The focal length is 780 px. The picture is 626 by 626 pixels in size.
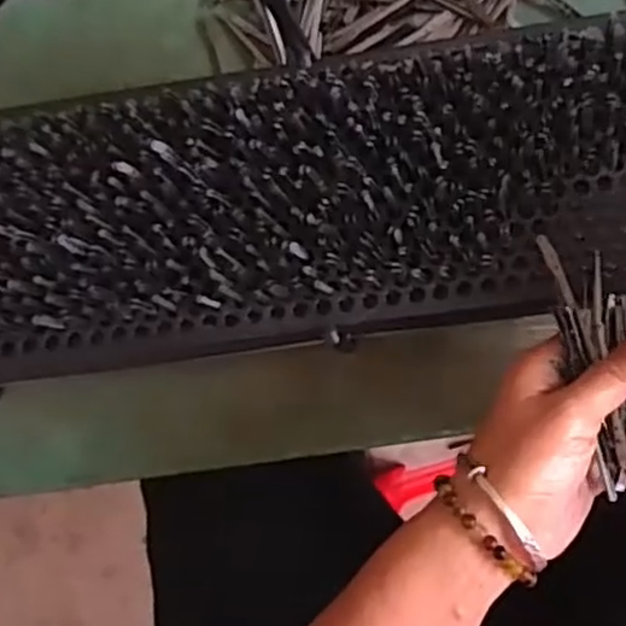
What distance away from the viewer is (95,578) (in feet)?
3.79

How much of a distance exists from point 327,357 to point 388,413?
4.8 cm

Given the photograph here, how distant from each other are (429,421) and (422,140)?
165 mm

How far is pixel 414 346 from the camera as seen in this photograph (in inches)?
17.58

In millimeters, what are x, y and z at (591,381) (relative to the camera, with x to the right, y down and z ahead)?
(121, 30, 324)

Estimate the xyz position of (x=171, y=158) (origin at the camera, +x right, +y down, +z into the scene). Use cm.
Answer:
(-6.7, -7.7, 40.4)

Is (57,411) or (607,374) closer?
(607,374)

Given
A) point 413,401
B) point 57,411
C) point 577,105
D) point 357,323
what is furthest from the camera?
point 57,411

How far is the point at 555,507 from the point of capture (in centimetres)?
31.1

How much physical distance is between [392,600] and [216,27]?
36.2 cm

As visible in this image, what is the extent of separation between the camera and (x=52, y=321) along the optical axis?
0.42 meters

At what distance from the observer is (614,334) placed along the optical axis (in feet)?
1.15

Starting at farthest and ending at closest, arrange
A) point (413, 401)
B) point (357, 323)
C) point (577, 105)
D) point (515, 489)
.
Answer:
point (413, 401) → point (357, 323) → point (577, 105) → point (515, 489)

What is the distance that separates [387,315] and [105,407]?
191 millimetres

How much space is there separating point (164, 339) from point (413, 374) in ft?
0.45

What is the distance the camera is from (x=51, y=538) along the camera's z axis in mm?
1171

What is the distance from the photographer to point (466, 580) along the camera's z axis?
31.3 centimetres

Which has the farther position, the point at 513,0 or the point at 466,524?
the point at 513,0

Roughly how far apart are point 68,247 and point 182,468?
0.14 meters

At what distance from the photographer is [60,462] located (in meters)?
0.49

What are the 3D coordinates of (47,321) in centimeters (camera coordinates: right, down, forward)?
(-12.9, 0.4, 41.8)

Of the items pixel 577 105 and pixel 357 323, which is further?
pixel 357 323

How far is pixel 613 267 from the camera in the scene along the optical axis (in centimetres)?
37.5
